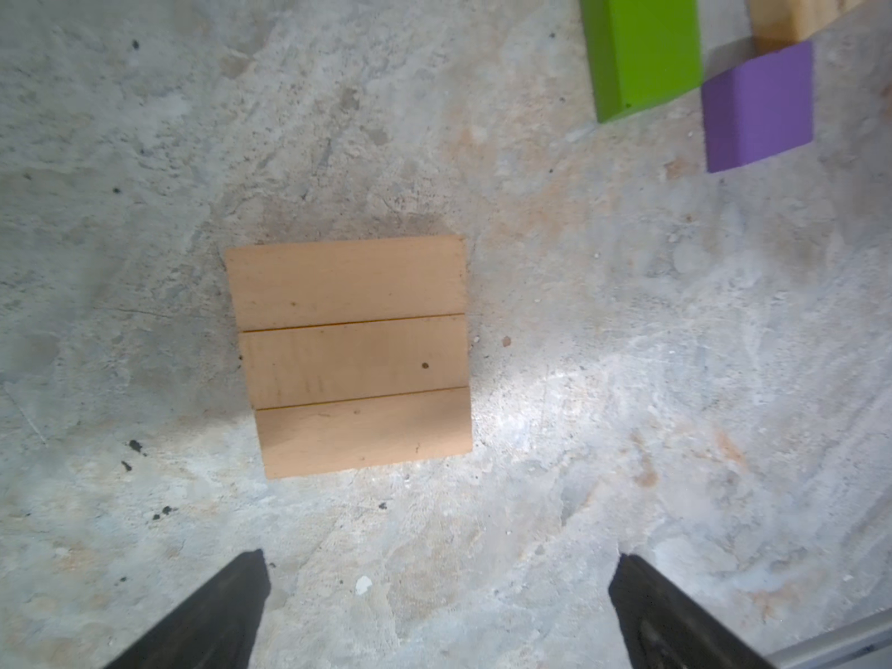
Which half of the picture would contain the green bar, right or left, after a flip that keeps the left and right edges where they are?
right
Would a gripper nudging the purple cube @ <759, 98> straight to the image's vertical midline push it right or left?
left
